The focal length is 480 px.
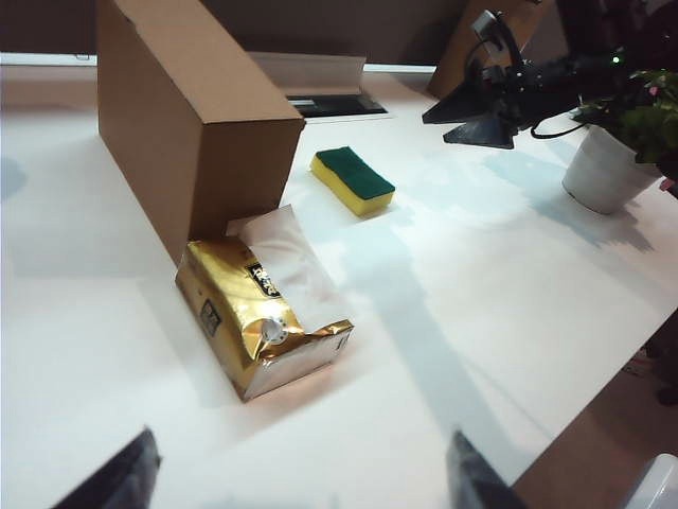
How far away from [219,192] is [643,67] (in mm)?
393

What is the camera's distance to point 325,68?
851 millimetres

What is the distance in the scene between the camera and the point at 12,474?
304 mm

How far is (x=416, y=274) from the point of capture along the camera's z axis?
592mm

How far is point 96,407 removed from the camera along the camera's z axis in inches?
13.86

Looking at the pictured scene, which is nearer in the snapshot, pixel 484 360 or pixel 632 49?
pixel 632 49

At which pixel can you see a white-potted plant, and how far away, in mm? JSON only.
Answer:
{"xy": [609, 159], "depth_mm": 847}

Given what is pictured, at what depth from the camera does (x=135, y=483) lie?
85 mm

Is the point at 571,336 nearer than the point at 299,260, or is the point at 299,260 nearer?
the point at 299,260

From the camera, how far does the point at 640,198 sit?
1.05 m

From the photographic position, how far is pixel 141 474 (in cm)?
8.8

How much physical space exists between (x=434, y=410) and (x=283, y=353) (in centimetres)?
17.2

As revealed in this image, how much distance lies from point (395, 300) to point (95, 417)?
0.31 meters

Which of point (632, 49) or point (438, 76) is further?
point (438, 76)

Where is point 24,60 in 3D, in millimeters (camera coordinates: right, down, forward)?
(-407, -246, 605)

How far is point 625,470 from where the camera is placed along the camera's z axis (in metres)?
1.51

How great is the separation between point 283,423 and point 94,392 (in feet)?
0.47

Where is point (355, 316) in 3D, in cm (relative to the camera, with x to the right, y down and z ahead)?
(0.8, 6.4, 50.5)
